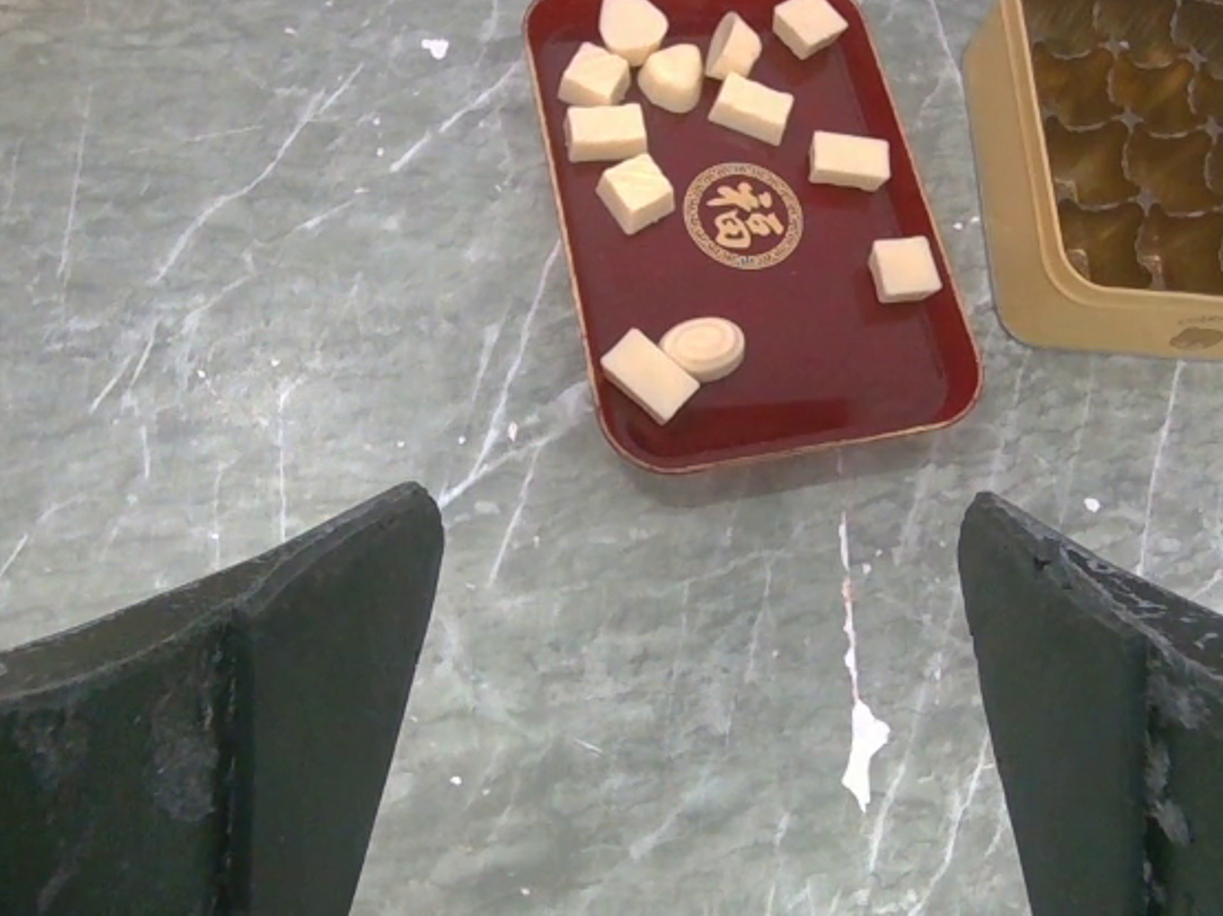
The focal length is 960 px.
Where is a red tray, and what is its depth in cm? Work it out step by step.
Position in the image: (864, 369)
Edge pixels: (566, 242), (917, 175)
Apparent span = √((917 − 566)² + (242 − 175)²) = 357 px
True span ≈ 16.6 cm
Depth = focal length × true span ÷ apparent span = 960 × 16.6 ÷ 357 = 44.6 cm
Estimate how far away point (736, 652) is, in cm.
37.0
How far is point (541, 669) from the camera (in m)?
0.35
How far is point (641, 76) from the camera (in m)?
0.44
